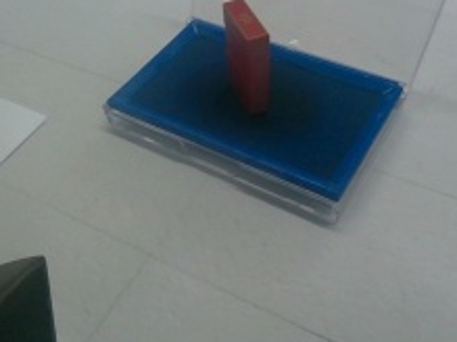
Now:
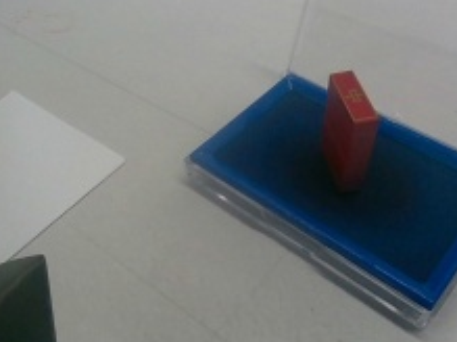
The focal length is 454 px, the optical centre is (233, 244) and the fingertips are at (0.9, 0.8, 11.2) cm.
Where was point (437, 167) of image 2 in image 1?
[333, 83]
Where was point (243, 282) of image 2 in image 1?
[171, 208]
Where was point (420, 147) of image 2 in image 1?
[317, 68]
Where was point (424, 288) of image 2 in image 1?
[331, 184]
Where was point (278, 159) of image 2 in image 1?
[191, 94]
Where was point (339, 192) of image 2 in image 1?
[249, 115]
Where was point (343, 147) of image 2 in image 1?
[244, 69]
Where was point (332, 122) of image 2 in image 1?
[232, 49]
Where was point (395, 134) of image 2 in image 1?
[294, 59]
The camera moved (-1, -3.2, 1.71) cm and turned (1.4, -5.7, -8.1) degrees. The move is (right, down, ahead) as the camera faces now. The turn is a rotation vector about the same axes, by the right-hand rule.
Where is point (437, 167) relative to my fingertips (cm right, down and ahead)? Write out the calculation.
Same point in image 1: (333, 83)
Lens distortion: small
With the camera's turn undone = (333, 83) rotated by (-1.4, 5.7, 8.1) degrees = (402, 110)
Shift in y = 110 - 167 = -57 px
Pixels from centre = 110 - 244 = -134 px
Depth = (focal length * move down - pixels from centre * move ahead) / shift = (454 * (-3.2) - (-134) * 1.71) / (-57) = (-1452.8 - (-229.14)) / (-57) = -1223.66 / (-57) = 21.5 cm
Right of the camera = (x - centre x) * depth / focal length = (437 - 233) * 21.5 / 454 = 9.7 cm
Down from the camera = (y - centre y) * depth / focal length = (167 - 244) * 21.5 / 454 = -3.6 cm
Offset = (right, down, depth) - fingertips = (9.7, -3.6, 21.5) - (0.9, 0.8, 11.2) = (8.8, -4.4, 10.3) cm
Would the fingertips close on that exact spot? no
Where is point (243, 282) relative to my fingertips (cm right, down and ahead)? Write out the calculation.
Same point in image 1: (171, 208)
Lens distortion: small
With the camera's turn undone = (171, 208) rotated by (-1.4, 5.7, 8.1) degrees = (221, 214)
Shift in y = 214 - 282 = -68 px
Pixels from centre = 214 - 244 = -30 px
Depth = (focal length * move down - pixels from centre * move ahead) / shift = (454 * (-3.2) - (-30) * 1.71) / (-68) = (-1452.8 - (-51.3)) / (-68) = -1401.5 / (-68) = 20.6 cm
Right of the camera = (x - centre x) * depth / focal length = (243 - 233) * 20.6 / 454 = 0.5 cm
Down from the camera = (y - centre y) * depth / focal length = (282 - 244) * 20.6 / 454 = 1.7 cm
Offset = (right, down, depth) - fingertips = (0.5, 1.7, 20.6) - (0.9, 0.8, 11.2) = (-0.4, 0.9, 9.4) cm
Would the fingertips close on that exact spot? no
